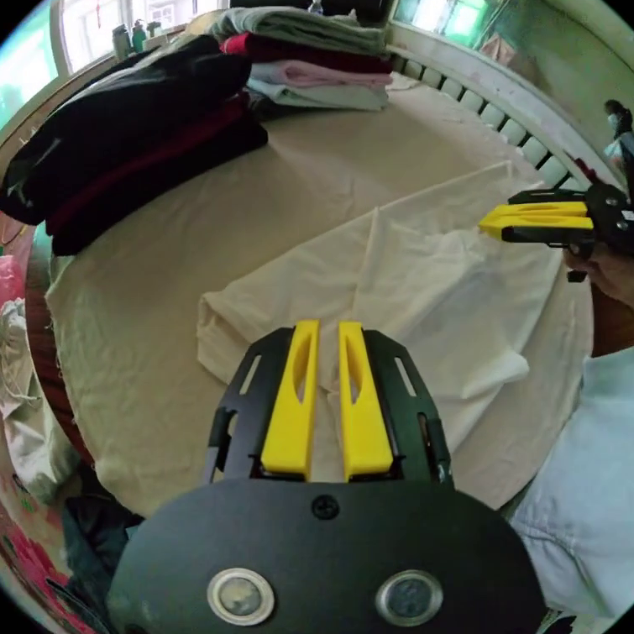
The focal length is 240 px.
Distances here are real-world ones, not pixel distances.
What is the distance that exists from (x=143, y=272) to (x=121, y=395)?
15.9cm

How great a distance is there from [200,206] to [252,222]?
9.5cm

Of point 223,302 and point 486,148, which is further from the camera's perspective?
point 486,148

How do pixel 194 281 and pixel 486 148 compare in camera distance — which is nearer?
pixel 194 281

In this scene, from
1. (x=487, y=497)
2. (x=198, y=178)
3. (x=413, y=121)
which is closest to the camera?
(x=487, y=497)

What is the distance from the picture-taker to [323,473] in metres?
0.209

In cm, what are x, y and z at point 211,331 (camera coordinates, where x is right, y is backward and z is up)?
(-11.3, -23.9, -1.4)

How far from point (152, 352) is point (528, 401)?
527mm

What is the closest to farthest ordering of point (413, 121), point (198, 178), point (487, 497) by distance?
point (487, 497) → point (198, 178) → point (413, 121)

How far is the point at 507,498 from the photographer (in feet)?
0.684

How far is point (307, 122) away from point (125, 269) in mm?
451

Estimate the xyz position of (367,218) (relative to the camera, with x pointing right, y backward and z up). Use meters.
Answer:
(0.072, -0.322, 0.143)

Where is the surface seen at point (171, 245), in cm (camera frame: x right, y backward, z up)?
(-20.0, -28.3, 9.9)

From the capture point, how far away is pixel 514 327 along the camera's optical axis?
28.9 cm

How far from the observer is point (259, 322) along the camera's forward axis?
10.03 inches

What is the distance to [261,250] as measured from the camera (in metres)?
0.288

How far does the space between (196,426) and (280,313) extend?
0.153 m

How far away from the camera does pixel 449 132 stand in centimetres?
49.3

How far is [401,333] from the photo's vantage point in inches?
10.39

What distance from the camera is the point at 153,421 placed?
21.1 centimetres

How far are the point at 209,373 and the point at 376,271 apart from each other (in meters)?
0.233

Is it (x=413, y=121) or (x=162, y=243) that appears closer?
(x=162, y=243)

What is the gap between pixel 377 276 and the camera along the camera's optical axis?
11.47 inches
